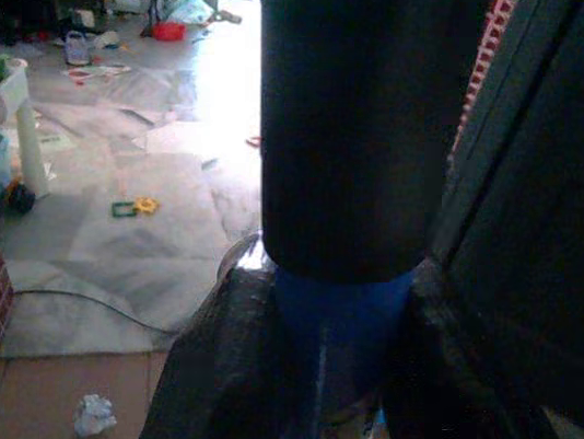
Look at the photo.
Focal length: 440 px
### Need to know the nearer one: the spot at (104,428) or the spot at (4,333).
the spot at (104,428)

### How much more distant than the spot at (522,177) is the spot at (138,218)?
roughly 19.1 inches

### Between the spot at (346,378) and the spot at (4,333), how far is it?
roughly 45.4 inches

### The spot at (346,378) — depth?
roughly 2.9 inches

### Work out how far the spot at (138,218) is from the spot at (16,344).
roughly 20.6 inches

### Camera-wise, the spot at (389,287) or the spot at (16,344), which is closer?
the spot at (389,287)

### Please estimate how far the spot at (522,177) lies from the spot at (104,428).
roughly 38.1 inches

